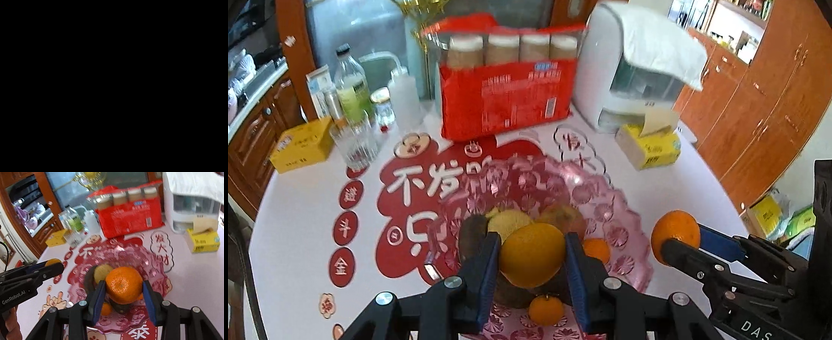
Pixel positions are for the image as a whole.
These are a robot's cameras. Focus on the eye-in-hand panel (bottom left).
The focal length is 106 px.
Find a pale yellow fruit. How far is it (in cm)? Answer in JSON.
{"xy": [102, 272], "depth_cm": 28.3}
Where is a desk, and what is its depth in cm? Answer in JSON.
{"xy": [210, 274], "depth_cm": 26.3}
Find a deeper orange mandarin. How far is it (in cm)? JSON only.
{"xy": [123, 285], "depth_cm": 10.6}
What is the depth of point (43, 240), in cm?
118.2
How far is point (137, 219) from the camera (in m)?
0.43
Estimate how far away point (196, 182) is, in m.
0.23
